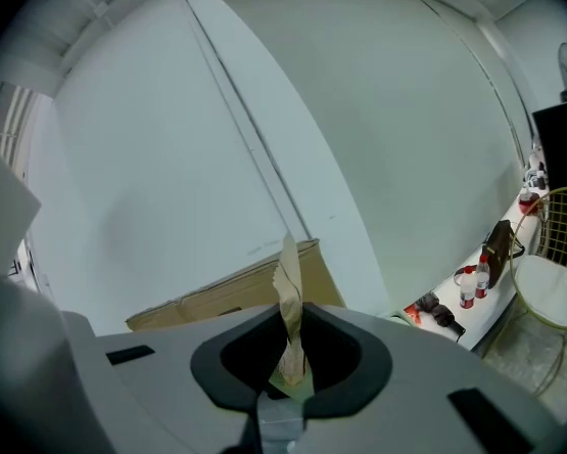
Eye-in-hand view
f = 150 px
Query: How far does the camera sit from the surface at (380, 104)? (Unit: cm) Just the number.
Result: 30.0
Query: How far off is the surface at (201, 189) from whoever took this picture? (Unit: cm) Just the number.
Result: 25.3
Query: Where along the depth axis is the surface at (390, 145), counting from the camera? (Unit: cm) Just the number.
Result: 31.1
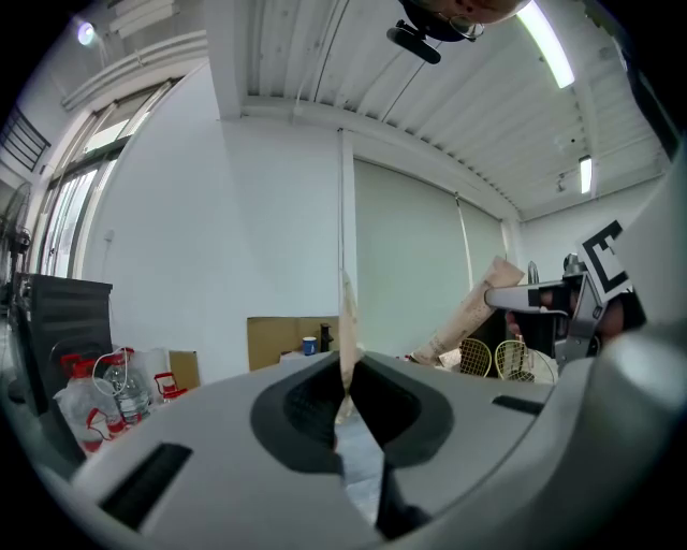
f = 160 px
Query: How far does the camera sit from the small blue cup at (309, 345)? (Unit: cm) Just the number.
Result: 82.5
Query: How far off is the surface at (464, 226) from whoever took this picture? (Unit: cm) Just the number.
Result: 194.0
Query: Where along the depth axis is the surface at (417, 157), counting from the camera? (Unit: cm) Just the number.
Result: 154.8
